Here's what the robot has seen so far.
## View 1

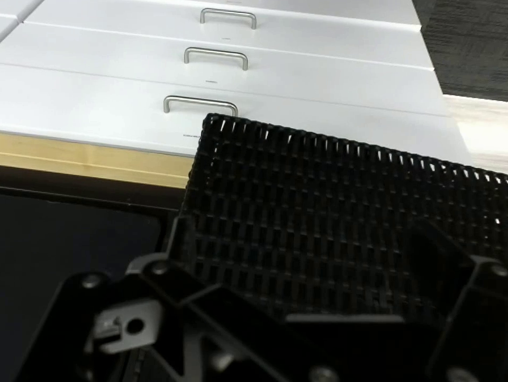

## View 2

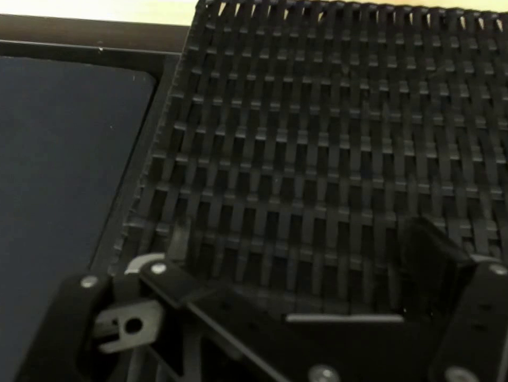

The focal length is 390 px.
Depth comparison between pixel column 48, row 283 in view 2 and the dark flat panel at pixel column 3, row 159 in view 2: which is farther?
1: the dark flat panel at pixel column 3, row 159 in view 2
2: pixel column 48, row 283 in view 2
1
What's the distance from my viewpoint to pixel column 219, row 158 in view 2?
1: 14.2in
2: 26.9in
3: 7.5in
3
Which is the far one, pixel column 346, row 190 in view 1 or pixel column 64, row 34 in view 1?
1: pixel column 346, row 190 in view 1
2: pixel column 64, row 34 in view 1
2
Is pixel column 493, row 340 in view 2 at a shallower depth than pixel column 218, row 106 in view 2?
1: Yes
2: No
1
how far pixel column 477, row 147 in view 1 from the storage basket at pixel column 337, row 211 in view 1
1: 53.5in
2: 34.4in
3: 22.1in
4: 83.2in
1
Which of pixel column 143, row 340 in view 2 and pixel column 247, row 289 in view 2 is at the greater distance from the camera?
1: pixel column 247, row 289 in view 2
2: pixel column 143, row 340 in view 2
1
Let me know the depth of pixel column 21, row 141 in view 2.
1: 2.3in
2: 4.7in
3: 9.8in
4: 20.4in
3
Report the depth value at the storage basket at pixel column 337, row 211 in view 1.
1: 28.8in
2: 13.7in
2
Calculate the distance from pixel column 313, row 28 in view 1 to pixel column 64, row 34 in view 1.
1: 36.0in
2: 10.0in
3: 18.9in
3
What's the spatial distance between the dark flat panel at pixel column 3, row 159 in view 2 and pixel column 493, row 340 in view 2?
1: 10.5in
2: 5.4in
1
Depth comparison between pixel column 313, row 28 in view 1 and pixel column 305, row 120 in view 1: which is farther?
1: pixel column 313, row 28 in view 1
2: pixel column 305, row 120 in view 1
1
